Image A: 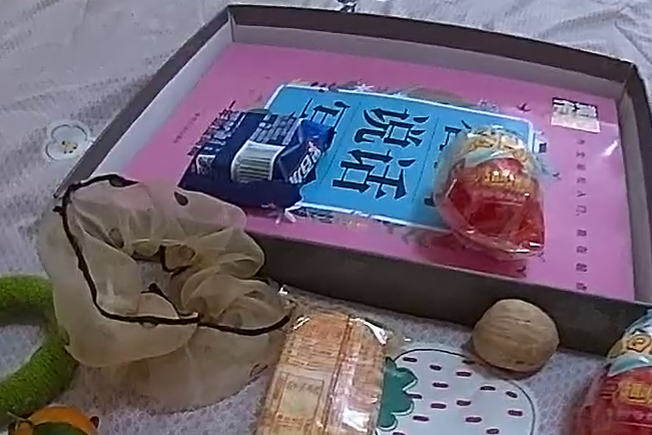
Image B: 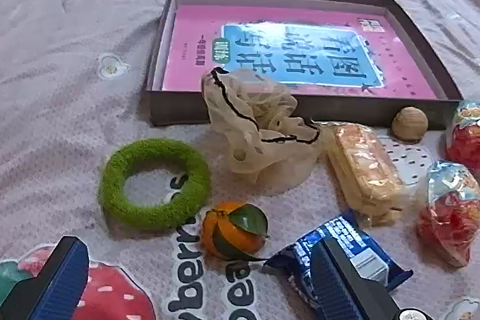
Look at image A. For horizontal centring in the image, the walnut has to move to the left.
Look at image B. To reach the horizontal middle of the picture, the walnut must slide left.
